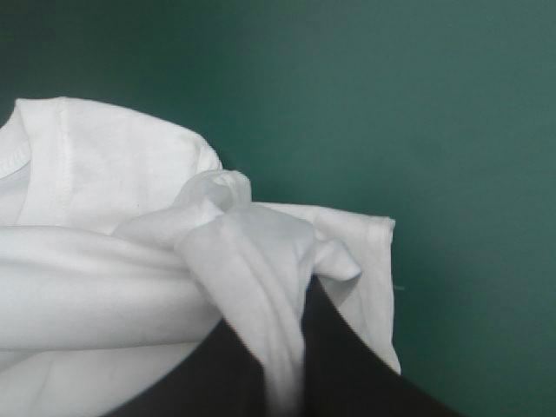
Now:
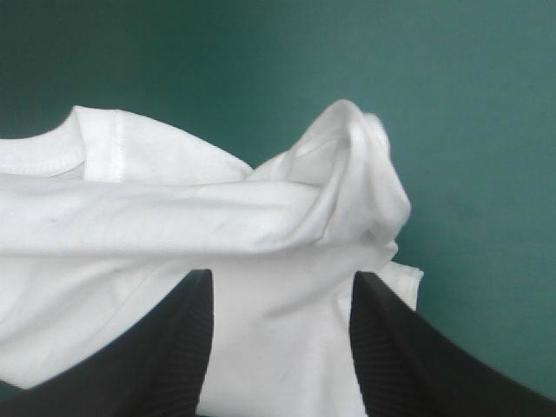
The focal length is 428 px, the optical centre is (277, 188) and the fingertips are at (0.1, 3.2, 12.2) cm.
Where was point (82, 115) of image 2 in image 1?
[25, 109]
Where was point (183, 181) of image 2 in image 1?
[135, 161]
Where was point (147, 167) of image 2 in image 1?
[97, 151]
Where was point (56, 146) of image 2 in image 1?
[3, 145]
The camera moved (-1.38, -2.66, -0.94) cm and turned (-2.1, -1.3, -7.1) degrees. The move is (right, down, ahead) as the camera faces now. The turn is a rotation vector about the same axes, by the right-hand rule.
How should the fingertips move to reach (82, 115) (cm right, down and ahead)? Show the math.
Same point in image 1: (25, 109)
Lens distortion: small
Corrected for the turn = (25, 109) rotated by (2.1, 1.3, 7.1) degrees = (48, 64)
Disparity in y = 64 - 115 = -51 px
Pixels from centre = 64 - 188 = -124 px
Depth = (focal length * move down - pixels from centre * move ahead) / disparity = (428 * (-2.66) - (-124) * (-0.94)) / (-51) = (-1138.48 - 116.56) / (-51) = -1255.04 / (-51) = 24.6 cm
Right of the camera ≈ -11.1 cm
Down from the camera ≈ -4.1 cm
Offset = (right, down, depth) - fingertips = (-11.1, -4.1, 24.6) - (0.1, 3.2, 12.2) = (-11.2, -7.3, 12.4) cm
Would closing now pinch that exact spot? no
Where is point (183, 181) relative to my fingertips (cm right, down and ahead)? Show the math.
Same point in image 1: (135, 161)
Lens distortion: small
Corrected for the turn = (135, 161) rotated by (2.1, 1.3, 7.1) degrees = (151, 129)
Disparity in y = 129 - 181 = -52 px
Pixels from centre = 129 - 188 = -59 px
Depth = (focal length * move down - pixels from centre * move ahead) / disparity = (428 * (-2.66) - (-59) * (-0.94)) / (-52) = (-1138.48 - 55.46) / (-52) = -1193.94 / (-52) = 23.0 cm
Right of the camera = (x - centre x) * depth / focal length = (183 - 277) * 23.0 / 428 = -5.1 cm
Down from the camera = (y - centre y) * depth / focal length = (181 - 188) * 23.0 / 428 = -0.4 cm
Offset = (right, down, depth) - fingertips = (-5.1, -0.4, 23.0) - (0.1, 3.2, 12.2) = (-5.2, -3.6, 10.8) cm
Would closing now pinch that exact spot? no
